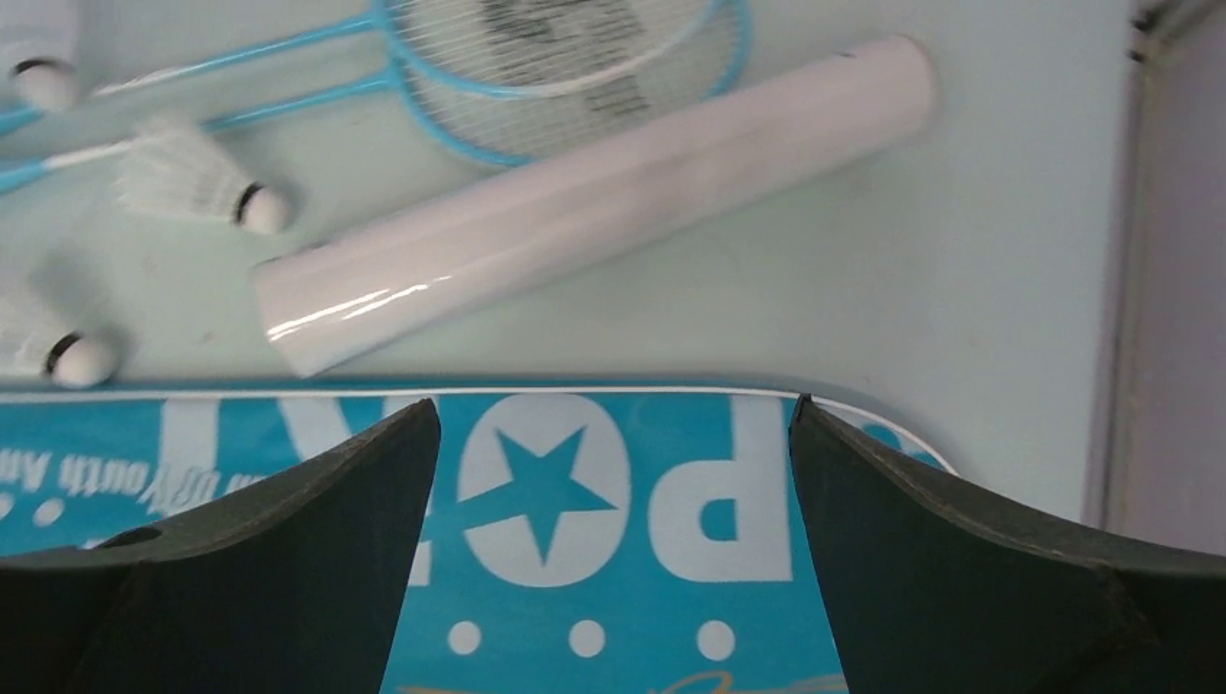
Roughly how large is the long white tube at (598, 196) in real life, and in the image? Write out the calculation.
Actual span ≈ 39.2 cm
Edge pixels: (265, 328), (930, 66)
Span in pixels = √((930 − 265)² + (328 − 66)²) = 715 px
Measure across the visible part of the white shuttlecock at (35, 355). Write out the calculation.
Actual span ≈ 3.7 cm
Edge pixels: (20, 377), (61, 319)
Span in pixels = √((61 − 20)² + (377 − 319)²) = 71 px
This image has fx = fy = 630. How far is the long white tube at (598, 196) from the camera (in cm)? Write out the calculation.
Distance from the camera = focal length × actual span / span in pixels = 630 × 39.2 / 715 = 34.5 cm
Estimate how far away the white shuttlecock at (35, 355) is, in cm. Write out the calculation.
Distance from the camera = focal length × actual span / span in pixels = 630 × 3.7 / 71 = 32.8 cm
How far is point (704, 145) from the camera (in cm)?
34.9
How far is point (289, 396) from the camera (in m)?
0.339
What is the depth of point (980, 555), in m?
0.073
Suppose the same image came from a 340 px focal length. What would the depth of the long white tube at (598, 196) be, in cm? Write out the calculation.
Distance from the camera = focal length × actual span / span in pixels = 340 × 39.2 / 715 = 18.6 cm
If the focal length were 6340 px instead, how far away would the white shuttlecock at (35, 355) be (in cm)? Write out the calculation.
Distance from the camera = focal length × actual span / span in pixels = 6340 × 3.7 / 71 = 330.4 cm
